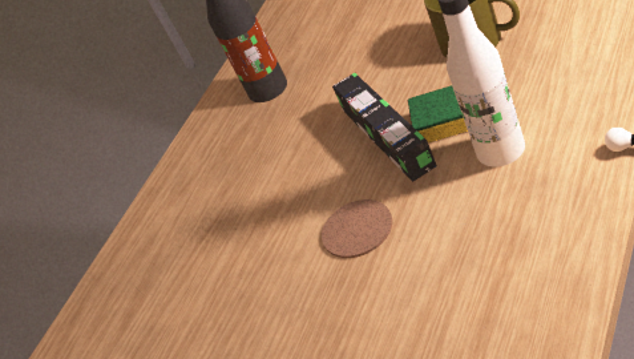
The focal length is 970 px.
A straight line from the coaster @ (356, 229) to the bulb @ (622, 140) would be 1.1 ft long.
In camera coordinates, the point at (515, 24) has a depth of 4.2 ft.
Along the camera's viewing axis, the coaster @ (356, 229) is 3.7 ft out.
As far as I can tell, the box @ (384, 126) is 3.9 ft from the camera.
In camera coordinates, the bottle @ (238, 32) has a depth of 4.3 ft.
Between the bottle @ (238, 32) and the box @ (384, 126), the distance is 0.9 ft.
